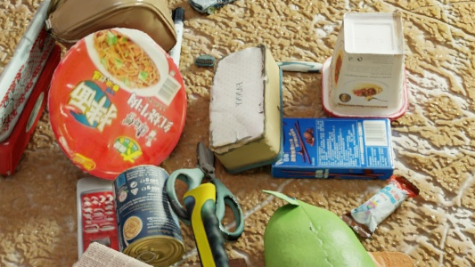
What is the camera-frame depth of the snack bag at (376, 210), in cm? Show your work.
Edges: (353, 228), (409, 181)
True size across the view ~ 9.2 cm
Size in pixels = sqrt((409 - 353)**2 + (228 - 181)**2) = 73 px
Focal length ~ 820 px
Depth = focal length * true size / size in pixels = 820 * 9.2 / 73 = 103.3 cm
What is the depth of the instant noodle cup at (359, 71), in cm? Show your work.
Edges: (365, 12), (365, 117)
True size across the view ~ 14.1 cm
Size in pixels = 117 - 12 = 105 px
Depth = focal length * true size / size in pixels = 820 * 14.1 / 105 = 110.1 cm
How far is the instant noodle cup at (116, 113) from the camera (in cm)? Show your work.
Edges: (111, 28), (111, 180)
True size across the view ~ 19.8 cm
Size in pixels = 180 - 28 = 152 px
Depth = focal length * true size / size in pixels = 820 * 19.8 / 152 = 106.8 cm
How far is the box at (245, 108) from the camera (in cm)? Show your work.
Edges: (245, 49), (245, 170)
True size across the view ~ 16.2 cm
Size in pixels = 170 - 49 = 121 px
Depth = focal length * true size / size in pixels = 820 * 16.2 / 121 = 109.8 cm
